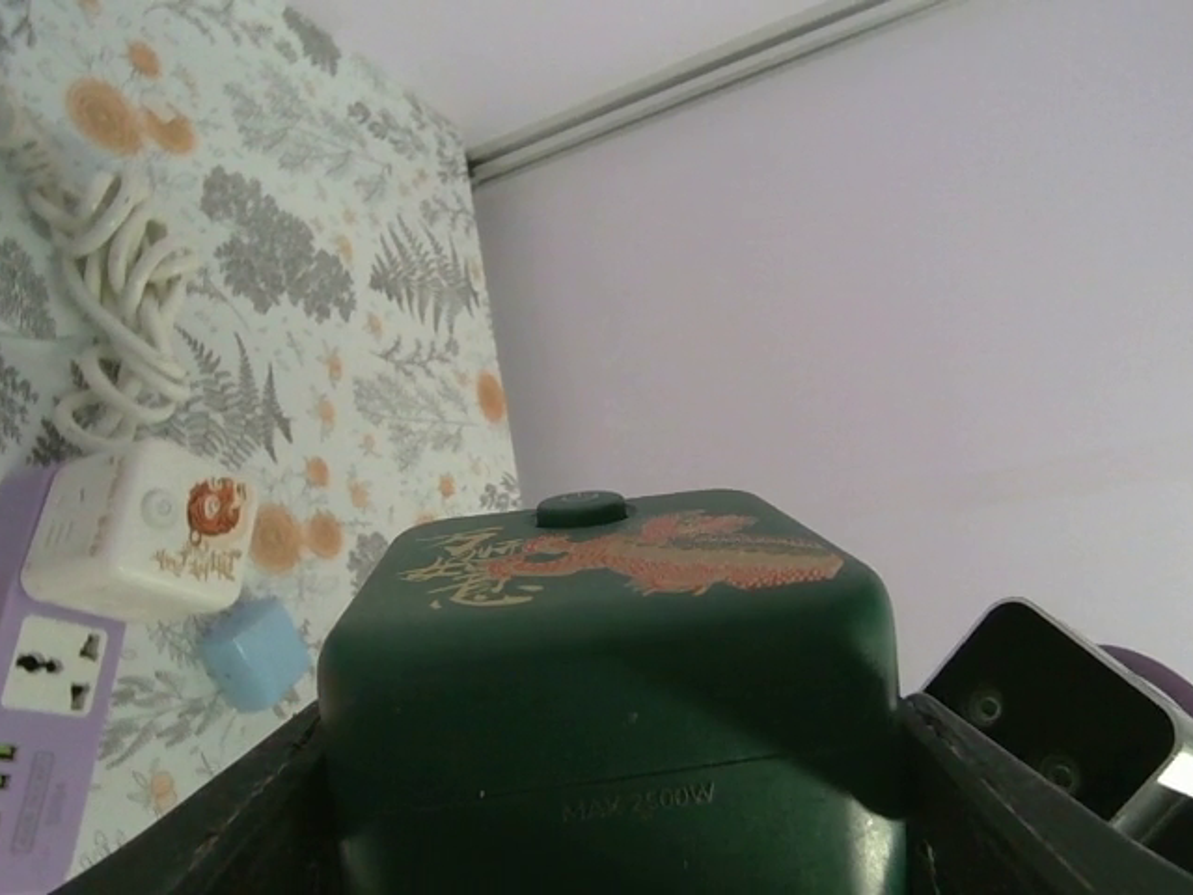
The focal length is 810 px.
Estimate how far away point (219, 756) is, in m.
0.397
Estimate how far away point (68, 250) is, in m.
0.367
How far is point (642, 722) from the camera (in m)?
0.074
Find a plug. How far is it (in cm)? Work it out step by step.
Pixel: (148, 517)
Endpoints: (43, 507), (244, 554)
Apparent span = √((244 − 43)² + (554 − 507)²) = 206 px
Physical span ≈ 7.6 cm
Distance = focal length × physical span ÷ apparent span = 810 × 7.6 ÷ 206 = 29.9 cm
